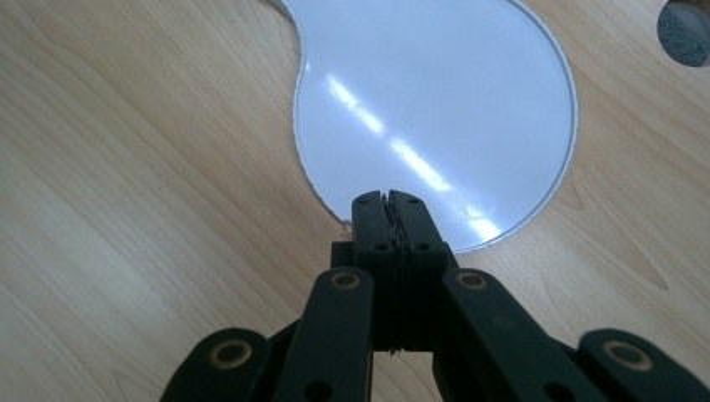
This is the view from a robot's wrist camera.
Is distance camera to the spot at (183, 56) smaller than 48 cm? yes
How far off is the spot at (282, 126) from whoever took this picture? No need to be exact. 23 cm
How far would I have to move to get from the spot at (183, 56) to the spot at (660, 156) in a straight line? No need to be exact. 31 cm
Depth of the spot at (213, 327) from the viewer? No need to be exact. 23 cm
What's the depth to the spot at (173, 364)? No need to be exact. 23 cm
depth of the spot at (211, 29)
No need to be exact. 23 cm
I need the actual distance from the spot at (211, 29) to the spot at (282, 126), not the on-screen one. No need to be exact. 8 cm
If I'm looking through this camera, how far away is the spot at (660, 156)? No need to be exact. 23 cm
